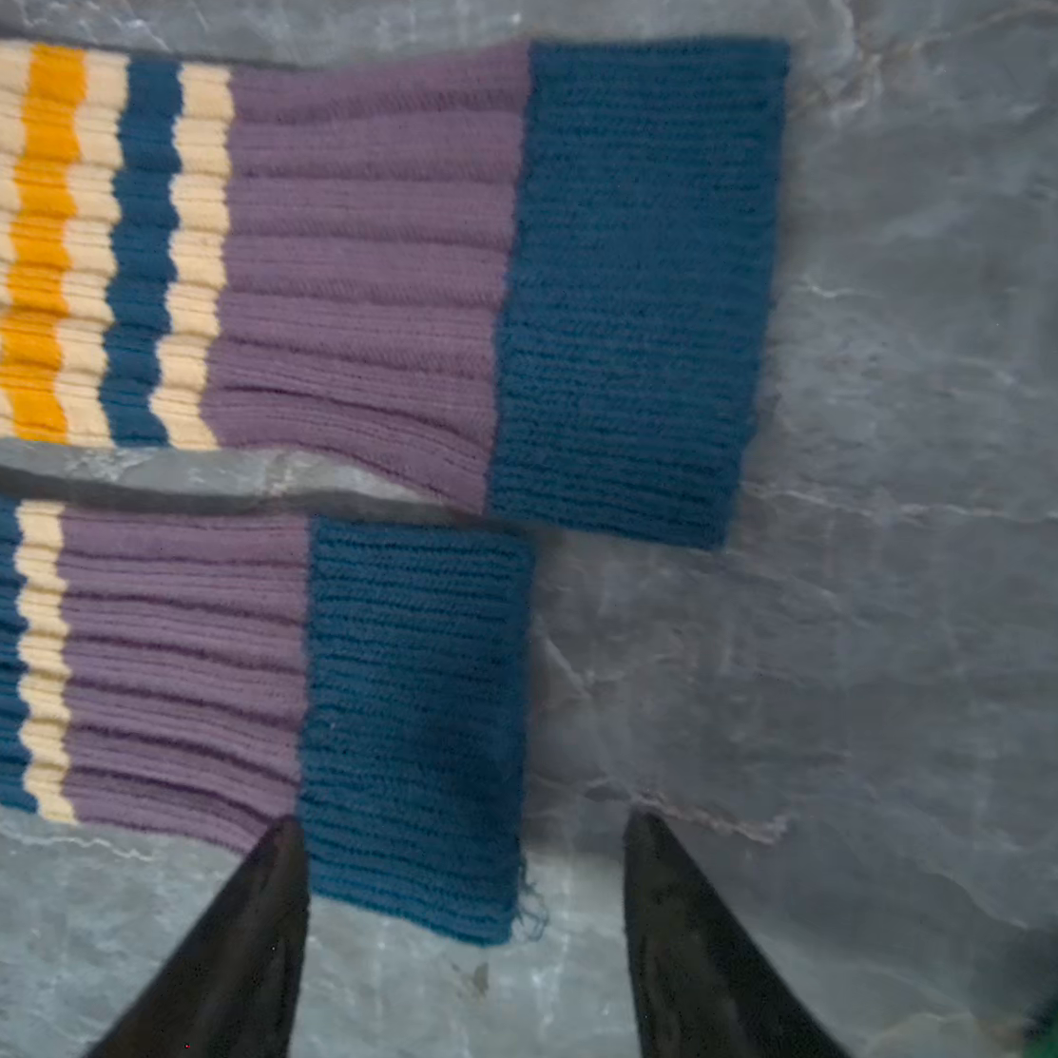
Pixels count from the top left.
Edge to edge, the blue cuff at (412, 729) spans 4 cm.
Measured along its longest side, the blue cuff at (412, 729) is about 7 cm.
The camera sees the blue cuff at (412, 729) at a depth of 12 cm.
